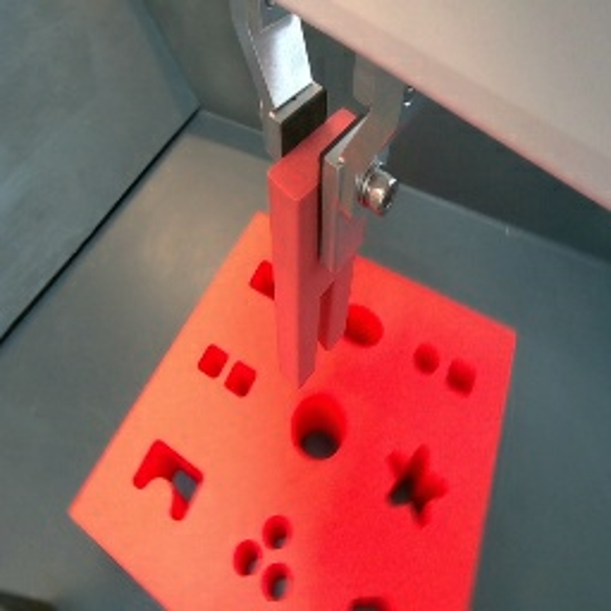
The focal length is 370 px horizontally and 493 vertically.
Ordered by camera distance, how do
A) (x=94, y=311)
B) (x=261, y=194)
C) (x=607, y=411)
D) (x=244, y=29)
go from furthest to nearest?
(x=261, y=194), (x=94, y=311), (x=607, y=411), (x=244, y=29)

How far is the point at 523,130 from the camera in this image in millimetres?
64

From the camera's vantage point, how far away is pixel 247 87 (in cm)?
45.8

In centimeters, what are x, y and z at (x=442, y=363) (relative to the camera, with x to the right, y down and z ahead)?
(10.3, 3.2, 26.6)

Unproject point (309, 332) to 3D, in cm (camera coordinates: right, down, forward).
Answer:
(0.5, 1.0, 17.1)

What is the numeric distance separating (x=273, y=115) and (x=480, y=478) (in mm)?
207

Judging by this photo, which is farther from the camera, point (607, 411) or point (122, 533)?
point (607, 411)

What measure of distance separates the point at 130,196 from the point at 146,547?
310mm

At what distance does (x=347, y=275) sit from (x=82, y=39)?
1.391 feet

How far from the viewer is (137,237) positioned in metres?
0.401

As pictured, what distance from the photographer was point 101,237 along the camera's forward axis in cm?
40.2

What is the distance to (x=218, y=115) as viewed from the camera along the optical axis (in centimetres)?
49.7

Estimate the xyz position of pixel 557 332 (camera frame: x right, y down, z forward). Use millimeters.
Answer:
(232, 19, 331)

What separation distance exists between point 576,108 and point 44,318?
416mm

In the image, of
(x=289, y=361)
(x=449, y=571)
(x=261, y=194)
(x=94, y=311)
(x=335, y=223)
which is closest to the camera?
(x=335, y=223)

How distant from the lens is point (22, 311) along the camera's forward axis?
1.165ft

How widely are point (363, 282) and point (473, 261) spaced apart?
0.142m

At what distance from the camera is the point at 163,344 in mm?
341

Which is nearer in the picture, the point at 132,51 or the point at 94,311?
the point at 94,311

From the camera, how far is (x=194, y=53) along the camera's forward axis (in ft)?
1.545

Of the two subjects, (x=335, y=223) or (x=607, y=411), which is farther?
(x=607, y=411)

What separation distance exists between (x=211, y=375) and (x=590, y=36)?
0.269m

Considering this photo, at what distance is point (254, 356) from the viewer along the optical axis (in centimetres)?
27.5
